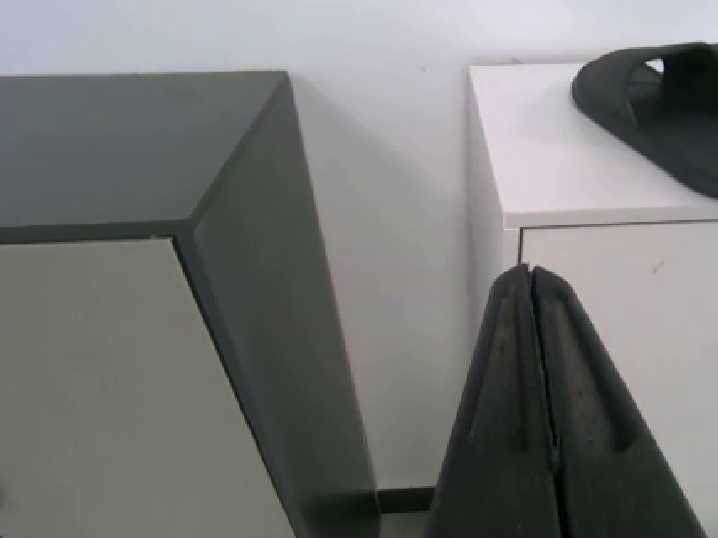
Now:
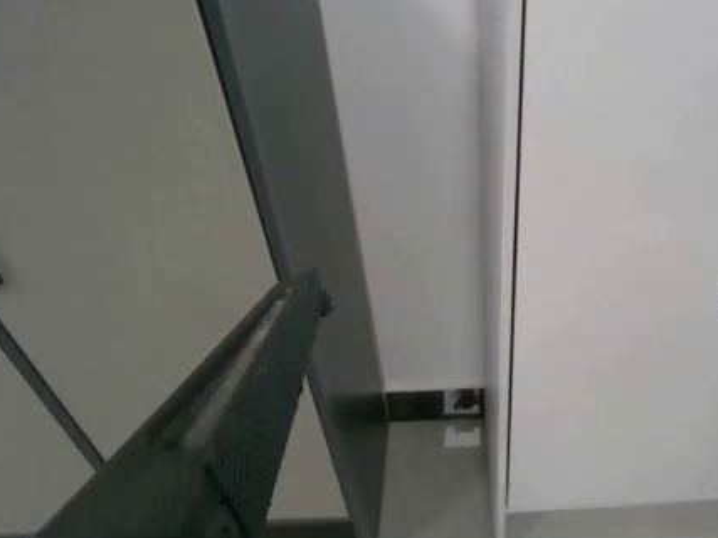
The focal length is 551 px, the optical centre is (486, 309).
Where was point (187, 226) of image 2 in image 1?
[186, 457]
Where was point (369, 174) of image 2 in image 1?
[359, 312]
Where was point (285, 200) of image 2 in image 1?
[281, 421]
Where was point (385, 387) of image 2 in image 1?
[378, 485]
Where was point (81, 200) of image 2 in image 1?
[79, 444]
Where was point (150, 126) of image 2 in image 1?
[148, 390]
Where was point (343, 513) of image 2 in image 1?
out of view
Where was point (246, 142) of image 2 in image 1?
[243, 396]
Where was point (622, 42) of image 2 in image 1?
[612, 316]
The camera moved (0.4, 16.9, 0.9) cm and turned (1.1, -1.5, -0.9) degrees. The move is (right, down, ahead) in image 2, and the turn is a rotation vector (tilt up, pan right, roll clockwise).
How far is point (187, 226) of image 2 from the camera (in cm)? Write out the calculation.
Match in image 1: (186, 457)
Lens distortion: small
Corrected for the turn = (186, 457) rotated by (-1.1, 1.5, 0.9) degrees = (201, 462)
Parallax in y = 462 - 226 = 236 px
Pixels from centre = 462 - 309 = 153 px
Depth = (focal length * move down - pixels from centre * move ahead) / parallax = (551 * 16.9 - 153 * 0.9) / 236 = (9311.9 - 137.7) / 236 = 9174.2 / 236 = 38.9 cm
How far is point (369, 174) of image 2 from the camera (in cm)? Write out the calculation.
Match in image 1: (359, 312)
Lens distortion: small
Corrected for the turn = (359, 312) rotated by (-1.1, 1.5, 0.9) degrees = (374, 321)
Parallax in y = 321 - 174 = 147 px
Pixels from centre = 321 - 309 = 12 px
Depth = (focal length * move down - pixels from centre * move ahead) / parallax = (551 * 16.9 - 12 * 0.9) / 147 = (9311.9 - 10.8) / 147 = 9301.1 / 147 = 63.3 cm
